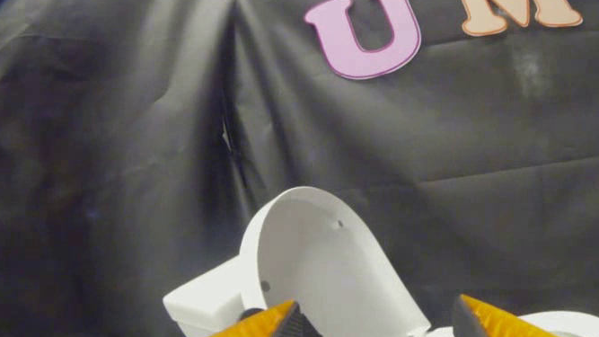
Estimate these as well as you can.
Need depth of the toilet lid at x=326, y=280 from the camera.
Roughly 39.7 centimeters from the viewpoint.

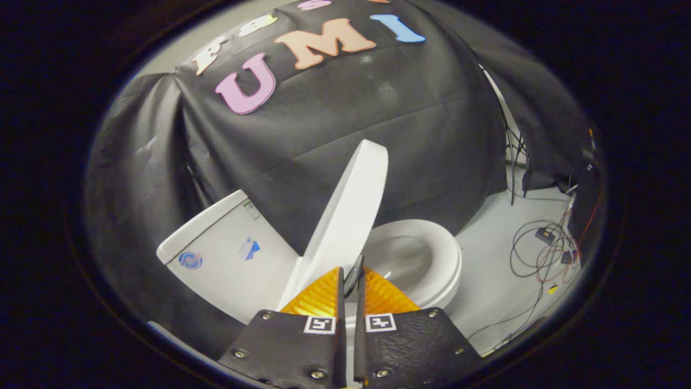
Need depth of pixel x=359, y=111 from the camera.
Roughly 58.2 centimeters from the viewpoint.

